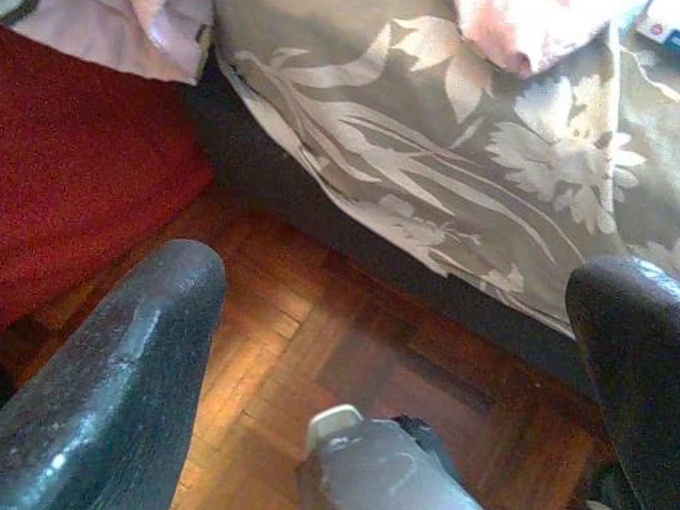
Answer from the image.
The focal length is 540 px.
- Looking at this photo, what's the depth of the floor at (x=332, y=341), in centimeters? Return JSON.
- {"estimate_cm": 67.3}
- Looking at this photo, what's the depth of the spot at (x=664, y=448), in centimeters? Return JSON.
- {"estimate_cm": 7.3}
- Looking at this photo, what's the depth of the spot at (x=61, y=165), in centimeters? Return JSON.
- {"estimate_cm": 53.6}
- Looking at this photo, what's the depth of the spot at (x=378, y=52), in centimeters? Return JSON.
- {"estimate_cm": 34.1}
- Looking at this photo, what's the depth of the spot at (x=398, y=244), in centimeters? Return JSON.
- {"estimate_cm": 51.0}
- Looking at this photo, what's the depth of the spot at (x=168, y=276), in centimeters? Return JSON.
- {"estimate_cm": 8.2}
